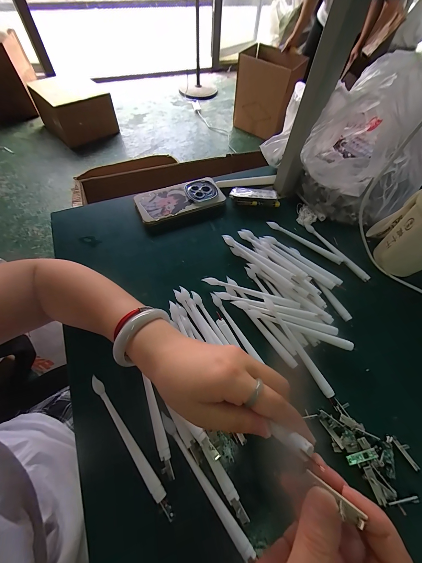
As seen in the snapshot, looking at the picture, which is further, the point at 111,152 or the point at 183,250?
the point at 111,152

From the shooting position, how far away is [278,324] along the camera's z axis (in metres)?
0.319

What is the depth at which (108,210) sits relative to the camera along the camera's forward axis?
0.427 metres

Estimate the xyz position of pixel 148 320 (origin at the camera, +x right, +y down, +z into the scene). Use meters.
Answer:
(-0.060, 0.037, 0.223)

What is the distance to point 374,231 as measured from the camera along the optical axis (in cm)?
41.7

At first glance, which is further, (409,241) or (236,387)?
(409,241)

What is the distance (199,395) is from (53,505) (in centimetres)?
29.4

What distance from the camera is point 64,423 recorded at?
406 mm

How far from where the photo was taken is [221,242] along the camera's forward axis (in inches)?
16.02

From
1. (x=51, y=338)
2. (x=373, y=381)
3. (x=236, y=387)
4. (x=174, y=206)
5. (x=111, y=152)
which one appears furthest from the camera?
(x=111, y=152)

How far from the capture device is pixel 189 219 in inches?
16.99

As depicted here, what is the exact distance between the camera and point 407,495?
0.776ft

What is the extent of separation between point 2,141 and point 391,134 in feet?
8.522

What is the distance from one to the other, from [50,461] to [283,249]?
468 mm

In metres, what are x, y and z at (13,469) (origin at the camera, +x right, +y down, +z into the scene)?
(-0.192, 0.183, 0.225)

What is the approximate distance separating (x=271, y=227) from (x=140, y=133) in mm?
2094

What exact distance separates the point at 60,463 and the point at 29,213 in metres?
1.640

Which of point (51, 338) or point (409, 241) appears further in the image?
point (51, 338)

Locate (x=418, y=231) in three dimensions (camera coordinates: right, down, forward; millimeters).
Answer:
(289, -70, 323)

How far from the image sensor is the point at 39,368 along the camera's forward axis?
0.626 metres

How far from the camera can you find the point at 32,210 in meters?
1.482

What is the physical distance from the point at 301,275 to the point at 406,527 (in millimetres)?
280

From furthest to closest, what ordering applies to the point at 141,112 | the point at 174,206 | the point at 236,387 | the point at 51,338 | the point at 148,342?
the point at 141,112
the point at 51,338
the point at 174,206
the point at 148,342
the point at 236,387
